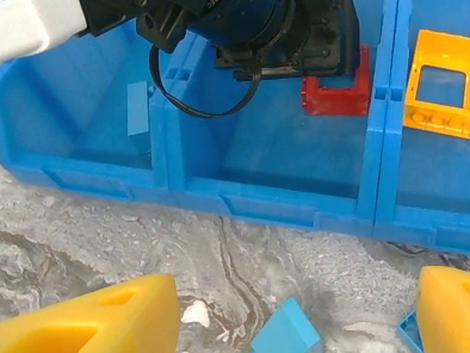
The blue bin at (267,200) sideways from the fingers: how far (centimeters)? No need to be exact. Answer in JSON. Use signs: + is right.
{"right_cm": -2}
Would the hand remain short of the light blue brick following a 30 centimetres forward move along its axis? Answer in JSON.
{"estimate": false}
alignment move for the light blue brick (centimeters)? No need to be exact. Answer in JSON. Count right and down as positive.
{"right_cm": 0, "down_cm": 18}
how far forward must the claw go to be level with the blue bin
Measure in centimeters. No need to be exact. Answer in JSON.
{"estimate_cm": 21}
